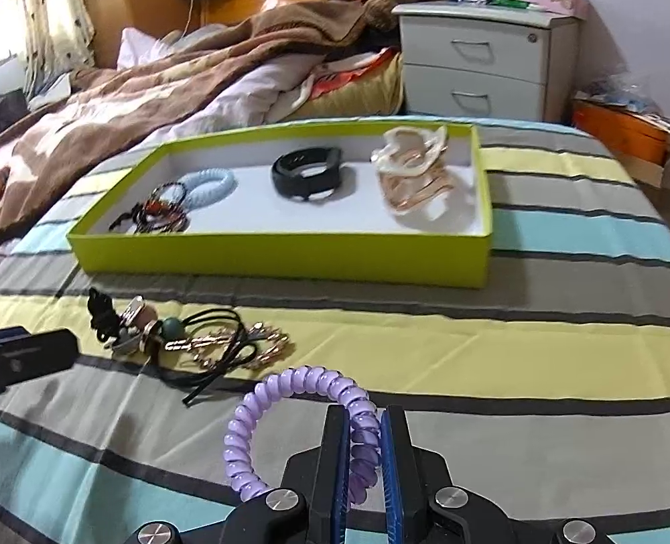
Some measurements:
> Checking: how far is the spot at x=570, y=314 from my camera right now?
18.1 cm
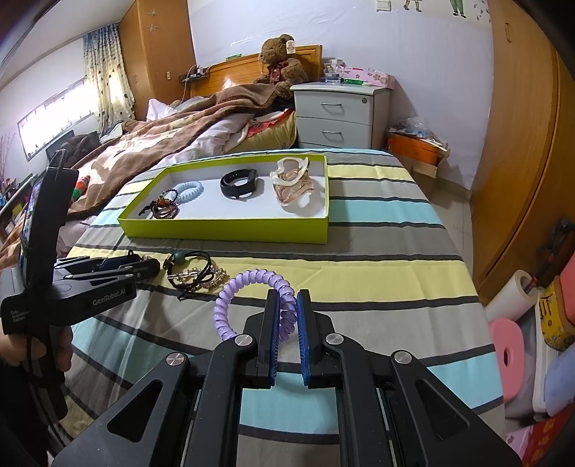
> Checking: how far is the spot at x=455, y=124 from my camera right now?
84.8 cm
